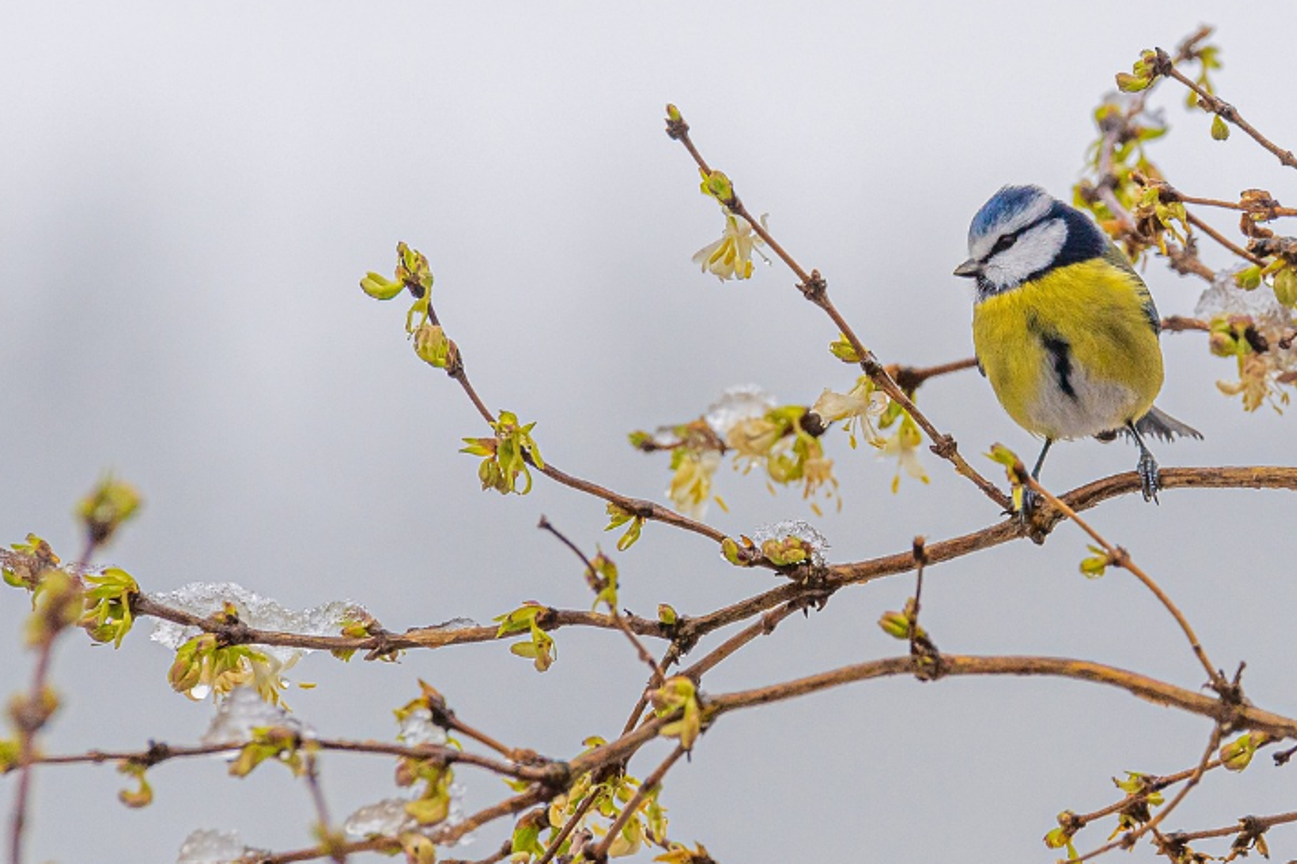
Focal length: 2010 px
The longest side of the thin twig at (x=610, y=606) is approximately 5 centimetres.
